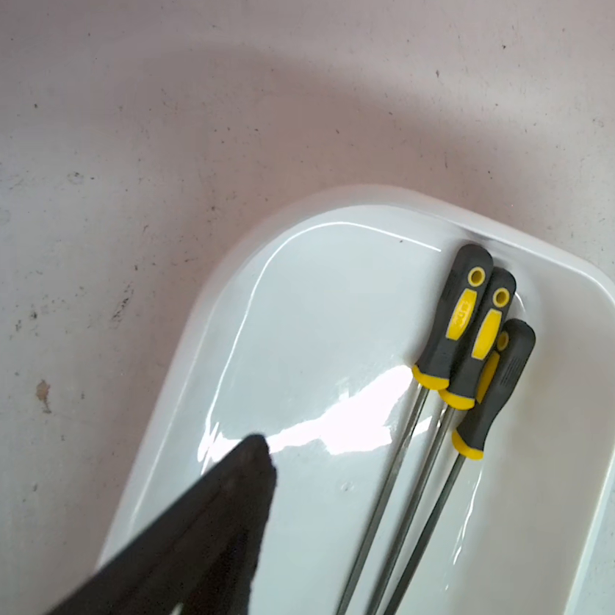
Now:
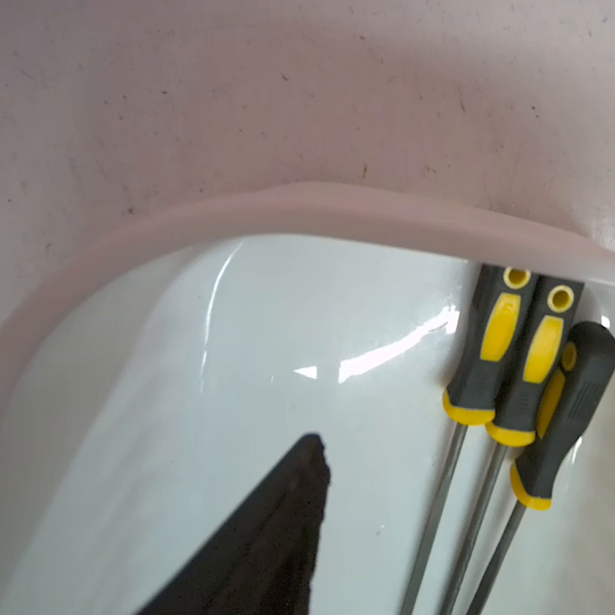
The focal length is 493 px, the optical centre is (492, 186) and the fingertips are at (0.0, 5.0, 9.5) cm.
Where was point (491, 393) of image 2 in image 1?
[449, 365]
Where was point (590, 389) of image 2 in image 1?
[516, 362]
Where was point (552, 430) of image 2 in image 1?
[487, 396]
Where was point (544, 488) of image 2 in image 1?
[479, 442]
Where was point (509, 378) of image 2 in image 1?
[462, 354]
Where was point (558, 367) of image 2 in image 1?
[494, 349]
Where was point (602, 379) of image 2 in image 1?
[524, 356]
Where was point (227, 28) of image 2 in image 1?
[306, 94]
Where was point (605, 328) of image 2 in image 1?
[527, 324]
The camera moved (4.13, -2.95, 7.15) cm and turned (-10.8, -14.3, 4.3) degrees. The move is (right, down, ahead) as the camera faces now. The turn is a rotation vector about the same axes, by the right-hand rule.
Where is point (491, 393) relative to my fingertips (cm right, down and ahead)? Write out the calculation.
In image 1: (449, 365)
Lens distortion: small
Without the rotation = (449, 365) rotated by (10.8, 14.3, -4.3) degrees = (582, 265)
Parallax in y = 265 - 393 = -128 px
Pixels from centre = 265 - 186 = 79 px
Depth = (focal length × move down - pixels from centre × move ahead) / parallax = (493 × (-2.95) - 79 × 7.15) / (-128) = (-1454.35 - 564.85) / (-128) = -2019.2 / (-128) = 15.8 cm
Right of the camera ≈ 0.0 cm
Down from the camera ≈ 6.2 cm
From the fingertips = (right, down, depth) - fingertips = (0.0, 6.2, 15.8) - (0.0, 5.0, 9.5) = (0.0, 1.2, 6.3) cm
If I closed now, would that point be between the fingertips? no
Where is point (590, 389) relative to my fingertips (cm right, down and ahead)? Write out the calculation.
In image 1: (516, 362)
Lens distortion: small
Without the rotation = (516, 362) rotated by (10.8, 14.3, -4.3) degrees = (649, 261)
Parallax in y = 261 - 389 = -128 px
Pixels from centre = 261 - 186 = 75 px
Depth = (focal length × move down - pixels from centre × move ahead) / parallax = (493 × (-2.95) - 75 × 7.15) / (-128) = (-1454.35 - 536.25) / (-128) = -1990.6 / (-128) = 15.6 cm
Right of the camera ≈ 3.1 cm
Down from the camera ≈ 6.0 cm
From the fingertips = (right, down, depth) - fingertips = (3.1, 6.0, 15.6) - (0.0, 5.0, 9.5) = (3.1, 1.0, 6.1) cm
If I closed now, would that point be between the fingertips? no
